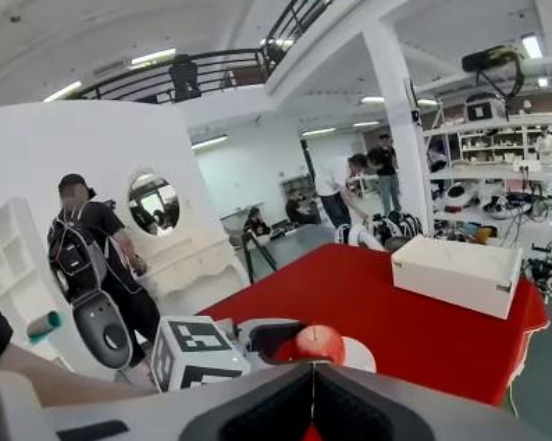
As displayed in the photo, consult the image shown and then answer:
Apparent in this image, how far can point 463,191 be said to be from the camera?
66.41 inches

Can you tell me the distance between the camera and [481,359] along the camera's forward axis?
16.5 cm

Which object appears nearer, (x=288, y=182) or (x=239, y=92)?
(x=239, y=92)

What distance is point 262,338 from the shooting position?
10.51 inches

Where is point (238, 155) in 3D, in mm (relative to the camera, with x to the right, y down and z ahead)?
(-868, -1494, 4932)

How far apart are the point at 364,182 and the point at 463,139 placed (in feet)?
10.88

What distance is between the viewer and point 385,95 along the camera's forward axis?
184.9 centimetres

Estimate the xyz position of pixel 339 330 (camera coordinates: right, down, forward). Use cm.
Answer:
(12.1, 21.4, 36.0)

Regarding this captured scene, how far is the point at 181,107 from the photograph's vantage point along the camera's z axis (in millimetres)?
3349

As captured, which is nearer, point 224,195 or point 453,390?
point 453,390

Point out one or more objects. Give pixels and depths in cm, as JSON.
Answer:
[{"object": "apple", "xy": [319, 340], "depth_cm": 24.8}]

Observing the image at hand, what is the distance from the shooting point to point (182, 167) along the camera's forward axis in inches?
80.70

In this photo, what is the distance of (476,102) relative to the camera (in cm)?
125.0

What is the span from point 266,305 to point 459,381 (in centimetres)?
48.2

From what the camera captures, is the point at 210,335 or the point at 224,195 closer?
the point at 210,335

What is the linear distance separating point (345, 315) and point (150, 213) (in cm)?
203.4

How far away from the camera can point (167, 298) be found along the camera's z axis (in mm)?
1818

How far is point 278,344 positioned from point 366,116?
7.20 metres
